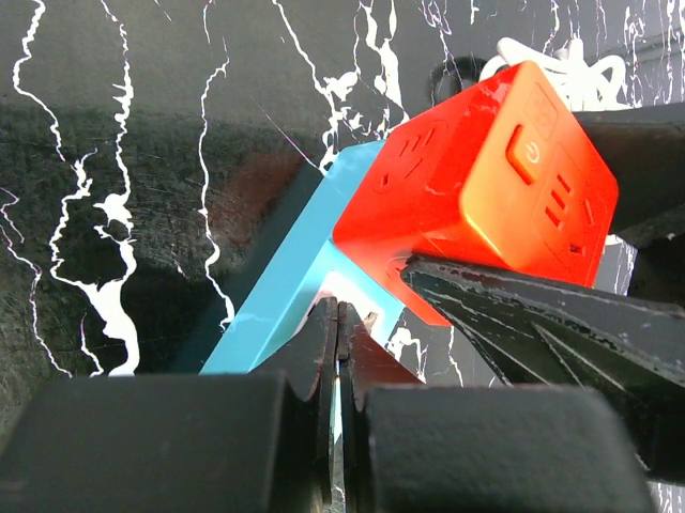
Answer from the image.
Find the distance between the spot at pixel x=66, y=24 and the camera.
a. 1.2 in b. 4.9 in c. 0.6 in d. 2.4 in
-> b.
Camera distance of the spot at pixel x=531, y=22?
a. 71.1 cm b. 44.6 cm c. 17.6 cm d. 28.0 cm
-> d.
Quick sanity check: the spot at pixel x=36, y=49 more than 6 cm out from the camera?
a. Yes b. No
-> a.
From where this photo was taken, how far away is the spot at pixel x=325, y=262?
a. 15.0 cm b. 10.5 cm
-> a.
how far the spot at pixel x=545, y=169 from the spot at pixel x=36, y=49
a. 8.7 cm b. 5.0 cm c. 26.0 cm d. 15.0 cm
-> d.
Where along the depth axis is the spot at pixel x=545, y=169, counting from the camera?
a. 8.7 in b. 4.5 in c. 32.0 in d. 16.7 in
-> b.
